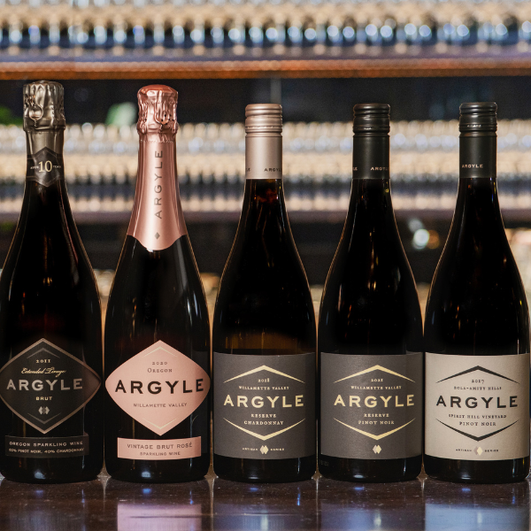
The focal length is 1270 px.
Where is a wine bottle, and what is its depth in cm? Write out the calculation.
Pixel: (49, 322)
Edges: (42, 81), (52, 481)
Apparent size = sqrt((52 - 42)^2 + (481 - 81)^2) = 400 px
Real size ≈ 32.2 cm
Distance from the camera = focal length * real size / apparent size = 1270 * 32.2 / 400 = 102.2 cm
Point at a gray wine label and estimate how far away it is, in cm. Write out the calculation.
Pixel: (265, 405)
Edges: (240, 354), (288, 458)
Apparent size = sqrt((288 - 240)^2 + (458 - 354)^2) = 115 px
Real size ≈ 9.1 cm
Distance from the camera = focal length * real size / apparent size = 1270 * 9.1 / 115 = 100.5 cm
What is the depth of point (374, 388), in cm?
100.0
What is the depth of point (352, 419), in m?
1.00
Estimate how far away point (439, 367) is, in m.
1.01
